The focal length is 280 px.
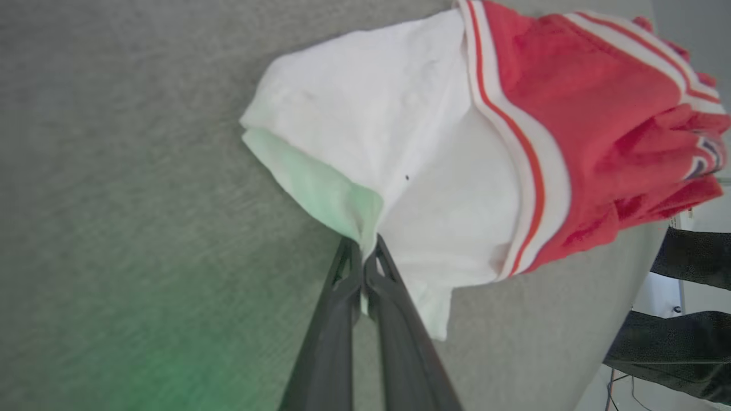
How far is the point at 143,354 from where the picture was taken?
84 millimetres

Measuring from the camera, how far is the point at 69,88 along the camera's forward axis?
0.258 ft

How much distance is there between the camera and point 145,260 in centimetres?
8.6

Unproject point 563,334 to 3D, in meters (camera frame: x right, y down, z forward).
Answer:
(0.174, 0.120, 0.233)

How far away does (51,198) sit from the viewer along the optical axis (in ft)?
0.248

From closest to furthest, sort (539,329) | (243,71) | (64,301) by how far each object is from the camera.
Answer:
(64,301) → (243,71) → (539,329)

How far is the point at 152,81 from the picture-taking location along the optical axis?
8.9 centimetres

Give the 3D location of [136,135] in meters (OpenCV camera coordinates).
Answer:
(-0.071, -0.019, 0.086)

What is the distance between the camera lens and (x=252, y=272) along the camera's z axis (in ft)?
0.332

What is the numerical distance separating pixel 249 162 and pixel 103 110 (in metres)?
0.045

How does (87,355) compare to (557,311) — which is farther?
(557,311)

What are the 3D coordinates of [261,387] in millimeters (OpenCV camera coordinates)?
(-37, 71, 101)

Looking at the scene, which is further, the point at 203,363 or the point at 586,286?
the point at 586,286

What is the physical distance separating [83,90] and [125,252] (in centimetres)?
5.0

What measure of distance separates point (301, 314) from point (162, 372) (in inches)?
1.86

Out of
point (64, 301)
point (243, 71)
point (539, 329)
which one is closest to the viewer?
point (64, 301)

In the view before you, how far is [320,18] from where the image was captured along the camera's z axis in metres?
0.120

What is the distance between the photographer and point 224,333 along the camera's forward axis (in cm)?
9.6

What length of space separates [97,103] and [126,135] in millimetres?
12

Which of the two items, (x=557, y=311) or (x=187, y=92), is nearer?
(x=187, y=92)

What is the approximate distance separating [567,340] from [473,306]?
0.491 feet

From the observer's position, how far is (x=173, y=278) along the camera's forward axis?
0.089 m
